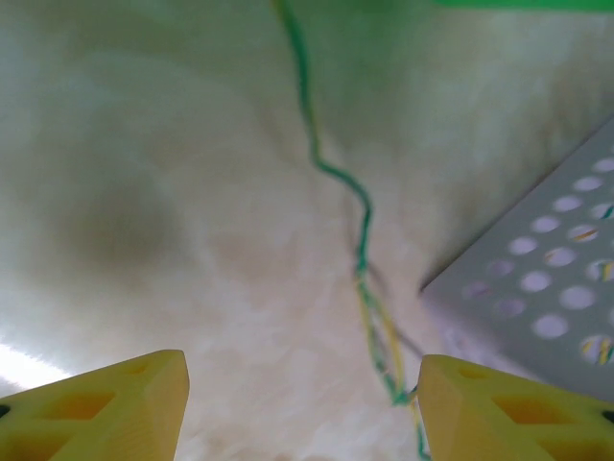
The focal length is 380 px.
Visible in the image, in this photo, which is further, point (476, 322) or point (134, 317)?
point (476, 322)

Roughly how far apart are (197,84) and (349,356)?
0.399 ft

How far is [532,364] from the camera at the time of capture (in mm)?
116

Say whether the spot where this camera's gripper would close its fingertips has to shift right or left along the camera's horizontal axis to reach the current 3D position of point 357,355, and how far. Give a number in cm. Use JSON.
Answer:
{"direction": "right", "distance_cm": 2.4}

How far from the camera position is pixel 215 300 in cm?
12.7

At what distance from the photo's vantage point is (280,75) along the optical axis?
11.4 centimetres

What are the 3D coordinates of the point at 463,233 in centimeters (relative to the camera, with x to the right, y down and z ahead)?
(7.5, 0.0, 17.2)

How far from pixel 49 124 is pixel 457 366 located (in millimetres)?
112

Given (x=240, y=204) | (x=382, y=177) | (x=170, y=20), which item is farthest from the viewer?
(x=382, y=177)

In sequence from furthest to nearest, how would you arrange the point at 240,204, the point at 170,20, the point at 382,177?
the point at 382,177, the point at 240,204, the point at 170,20

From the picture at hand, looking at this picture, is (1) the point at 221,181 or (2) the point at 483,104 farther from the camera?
(2) the point at 483,104

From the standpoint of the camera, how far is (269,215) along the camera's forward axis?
0.415 ft

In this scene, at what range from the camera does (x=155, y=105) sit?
4.00 inches

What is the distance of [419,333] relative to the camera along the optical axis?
7.05 inches

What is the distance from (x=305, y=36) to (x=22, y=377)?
130 mm

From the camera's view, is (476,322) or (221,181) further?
(476,322)

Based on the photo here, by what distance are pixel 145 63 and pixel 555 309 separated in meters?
0.145

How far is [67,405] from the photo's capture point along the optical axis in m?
0.071

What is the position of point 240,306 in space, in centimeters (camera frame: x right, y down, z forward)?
(-2.1, 2.5, 13.2)

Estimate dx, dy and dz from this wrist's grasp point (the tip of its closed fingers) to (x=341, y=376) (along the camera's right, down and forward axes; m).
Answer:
(0.017, 0.028, 0.070)

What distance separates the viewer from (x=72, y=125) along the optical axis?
0.310 ft

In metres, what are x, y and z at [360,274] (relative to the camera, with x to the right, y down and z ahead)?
(0.024, 0.016, 0.152)

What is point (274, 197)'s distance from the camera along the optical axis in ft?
0.411

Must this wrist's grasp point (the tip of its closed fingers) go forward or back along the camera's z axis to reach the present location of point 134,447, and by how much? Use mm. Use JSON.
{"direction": "back", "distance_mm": 27}

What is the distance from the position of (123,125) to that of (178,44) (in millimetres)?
26

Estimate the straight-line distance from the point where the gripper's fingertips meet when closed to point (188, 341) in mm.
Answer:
51
